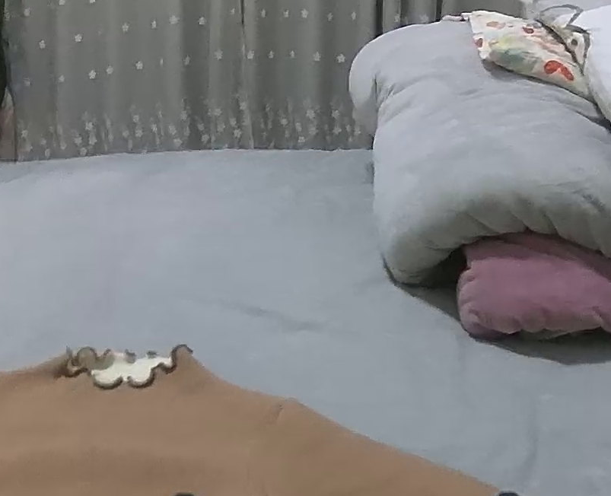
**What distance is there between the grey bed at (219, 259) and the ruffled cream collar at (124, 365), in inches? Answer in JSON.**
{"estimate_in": 10.5}

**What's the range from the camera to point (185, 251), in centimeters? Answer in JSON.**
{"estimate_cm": 69.9}

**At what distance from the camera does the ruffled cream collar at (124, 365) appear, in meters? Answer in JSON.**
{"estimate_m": 0.415}

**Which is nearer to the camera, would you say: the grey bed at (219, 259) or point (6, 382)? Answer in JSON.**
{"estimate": "point (6, 382)"}

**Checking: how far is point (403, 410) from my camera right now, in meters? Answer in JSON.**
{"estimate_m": 0.370}

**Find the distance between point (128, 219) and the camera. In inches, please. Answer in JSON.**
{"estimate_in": 33.4}

